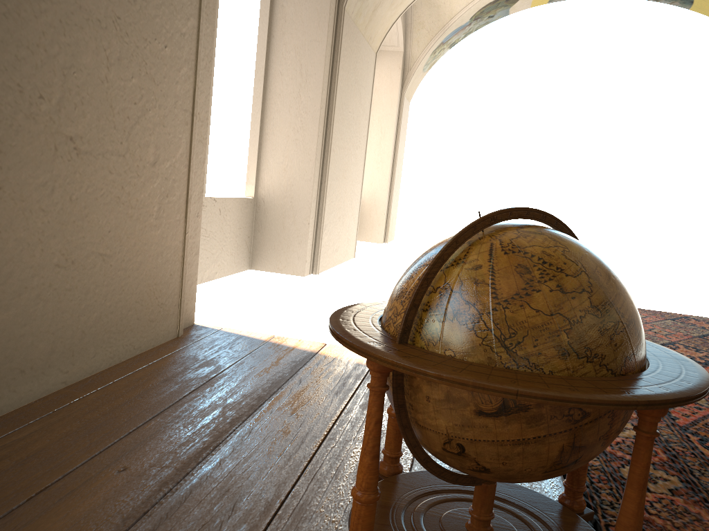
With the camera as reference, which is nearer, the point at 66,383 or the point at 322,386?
the point at 66,383

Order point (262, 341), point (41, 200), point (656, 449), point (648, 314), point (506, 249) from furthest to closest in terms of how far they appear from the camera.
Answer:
1. point (648, 314)
2. point (262, 341)
3. point (656, 449)
4. point (41, 200)
5. point (506, 249)

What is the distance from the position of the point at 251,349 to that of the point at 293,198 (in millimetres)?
4655

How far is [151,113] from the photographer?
4.49m

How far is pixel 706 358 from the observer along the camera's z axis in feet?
22.0

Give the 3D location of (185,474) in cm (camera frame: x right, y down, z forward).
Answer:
(-81, 95, 296)

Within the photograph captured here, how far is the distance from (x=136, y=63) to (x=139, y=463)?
2707 mm

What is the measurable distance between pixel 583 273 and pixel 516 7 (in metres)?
17.6

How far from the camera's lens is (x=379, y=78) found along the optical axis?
1675 cm

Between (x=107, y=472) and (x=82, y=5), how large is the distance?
2647 millimetres

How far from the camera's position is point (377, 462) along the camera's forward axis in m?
1.91

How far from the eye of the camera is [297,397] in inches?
165

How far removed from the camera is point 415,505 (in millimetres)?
2434

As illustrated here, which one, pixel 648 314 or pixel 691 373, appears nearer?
pixel 691 373

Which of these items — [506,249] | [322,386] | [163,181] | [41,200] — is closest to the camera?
[506,249]

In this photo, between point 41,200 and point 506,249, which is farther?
point 41,200

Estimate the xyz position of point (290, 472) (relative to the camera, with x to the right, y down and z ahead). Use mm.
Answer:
(-322, 982, 3090)

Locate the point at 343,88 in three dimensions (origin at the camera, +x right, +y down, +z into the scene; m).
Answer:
(-0.19, -3.11, 10.10)

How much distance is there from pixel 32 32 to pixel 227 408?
2383mm

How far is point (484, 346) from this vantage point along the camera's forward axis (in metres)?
1.78

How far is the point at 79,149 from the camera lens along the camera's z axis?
375 centimetres

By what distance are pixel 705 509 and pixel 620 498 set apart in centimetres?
43

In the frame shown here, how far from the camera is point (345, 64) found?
1002cm
